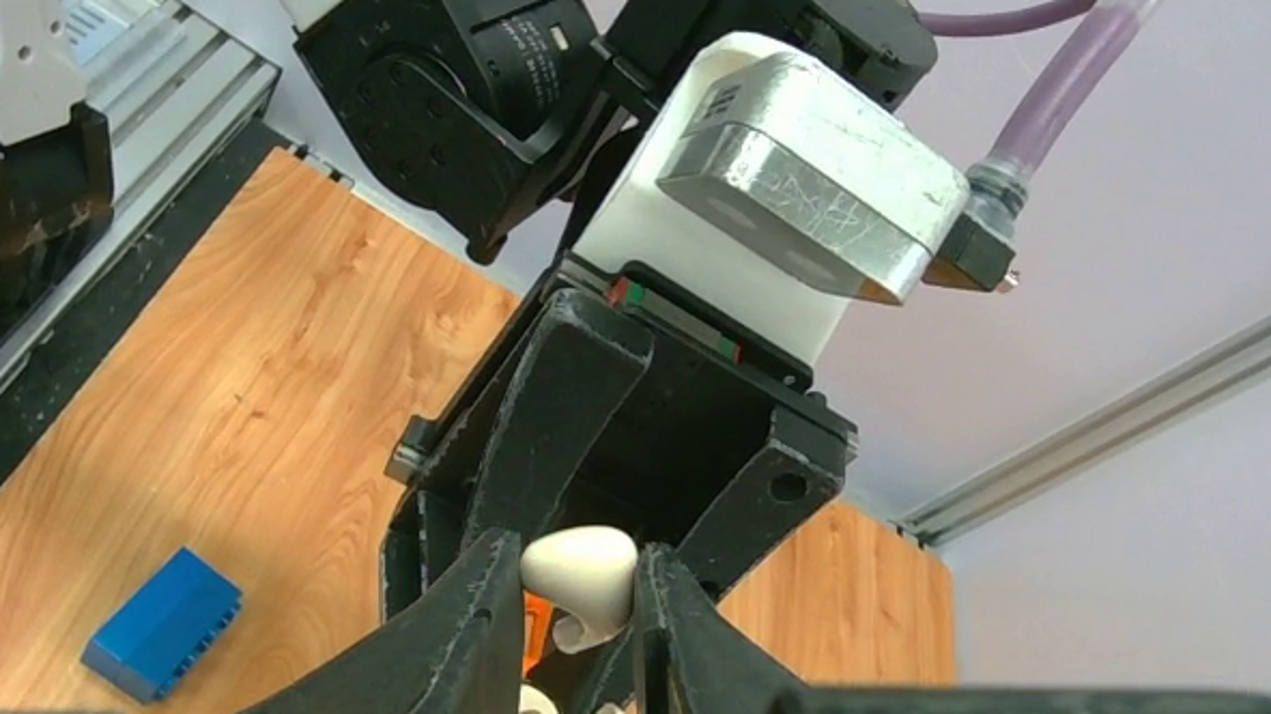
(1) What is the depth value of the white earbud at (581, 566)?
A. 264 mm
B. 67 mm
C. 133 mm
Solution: C
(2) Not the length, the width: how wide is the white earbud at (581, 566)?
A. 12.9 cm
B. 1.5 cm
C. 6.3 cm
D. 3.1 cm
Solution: B
